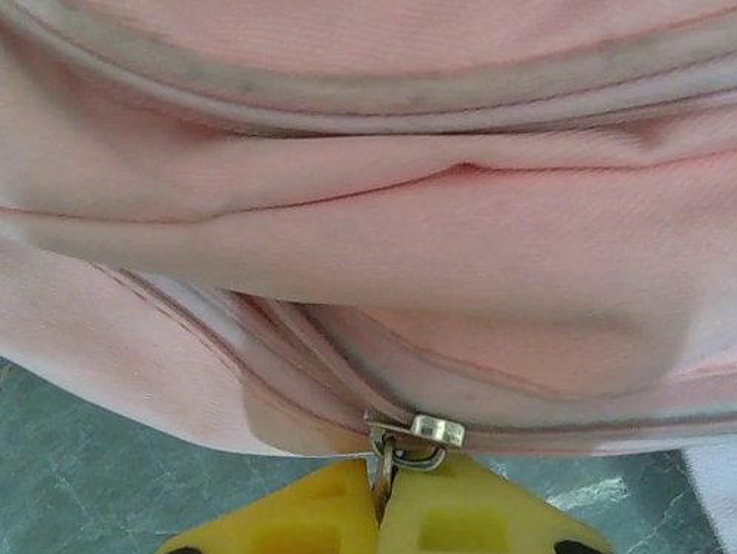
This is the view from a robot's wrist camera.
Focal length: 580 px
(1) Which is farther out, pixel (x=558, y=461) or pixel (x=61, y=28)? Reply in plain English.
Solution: Pixel (x=558, y=461) is the farther one.
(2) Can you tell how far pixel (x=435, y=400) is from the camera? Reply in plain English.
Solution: Looks like 88 millimetres.
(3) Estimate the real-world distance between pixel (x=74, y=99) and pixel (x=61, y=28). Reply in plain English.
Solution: ~9 millimetres
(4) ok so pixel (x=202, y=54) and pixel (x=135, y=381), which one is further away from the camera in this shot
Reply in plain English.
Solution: Pixel (x=135, y=381).
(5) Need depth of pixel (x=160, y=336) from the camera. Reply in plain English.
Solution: Somewhere near 105 millimetres.
